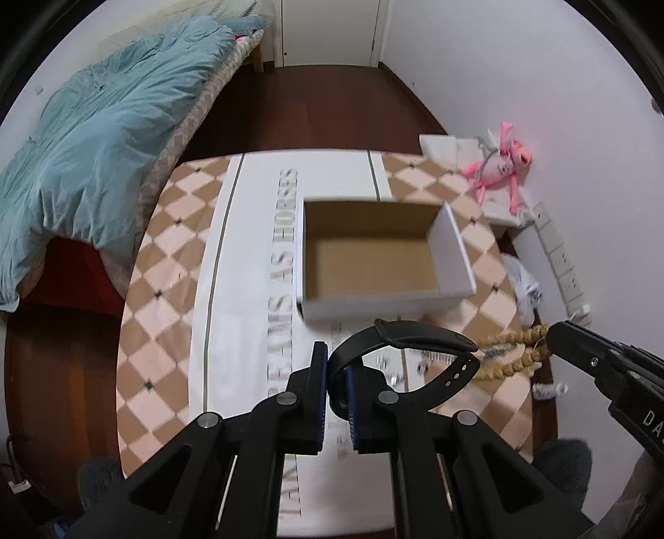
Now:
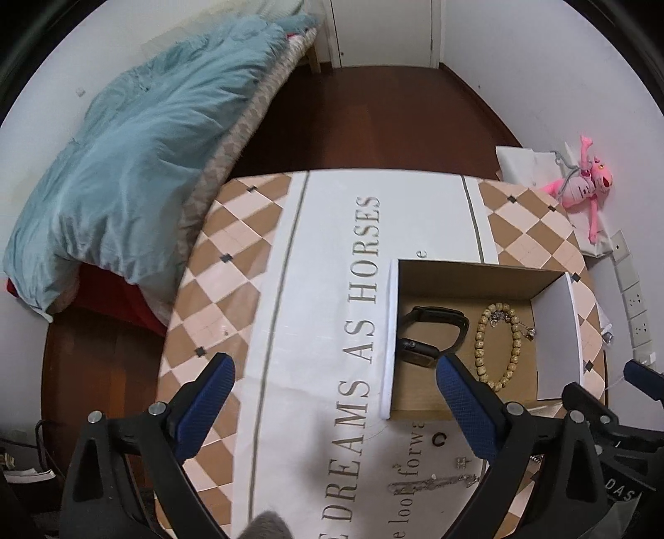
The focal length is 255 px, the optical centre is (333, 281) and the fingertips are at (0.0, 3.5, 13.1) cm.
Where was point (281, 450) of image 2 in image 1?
[226, 364]
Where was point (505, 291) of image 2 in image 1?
[400, 227]
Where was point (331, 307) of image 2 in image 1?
[260, 247]
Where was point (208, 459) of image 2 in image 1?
[166, 387]
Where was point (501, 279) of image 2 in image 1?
[393, 215]
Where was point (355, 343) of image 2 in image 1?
[279, 269]
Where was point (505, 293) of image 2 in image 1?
[400, 229]
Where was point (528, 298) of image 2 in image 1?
[422, 233]
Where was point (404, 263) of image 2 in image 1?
[309, 204]
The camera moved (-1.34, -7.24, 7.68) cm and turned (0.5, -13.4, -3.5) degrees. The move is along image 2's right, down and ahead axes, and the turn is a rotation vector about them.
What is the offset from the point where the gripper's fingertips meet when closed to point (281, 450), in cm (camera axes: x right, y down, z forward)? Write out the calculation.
Same point in image 1: (226, 364)
Lens distortion: too large to triangulate
Depth by eye ≈ 20.0 cm
Right of the camera ≈ -5.0 cm
Down from the camera ≈ 16.1 cm
From the fingertips = (right, down, depth) − fingertips = (-5.0, 16.1, 20.0) − (0.0, 3.5, 13.1) = (-5.0, 12.6, 6.9) cm
Between the fingers? no
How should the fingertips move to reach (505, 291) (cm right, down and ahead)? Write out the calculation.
Same point in image 1: (400, 227)
Lens distortion: too large to triangulate
Depth by eye ≈ 21.3 cm
Right of the camera ≈ 17.2 cm
Down from the camera ≈ 1.0 cm
From the fingertips = (right, down, depth) − fingertips = (17.2, 1.0, 21.3) − (0.0, 3.5, 13.1) = (17.2, -2.5, 8.2) cm
Between the fingers? no
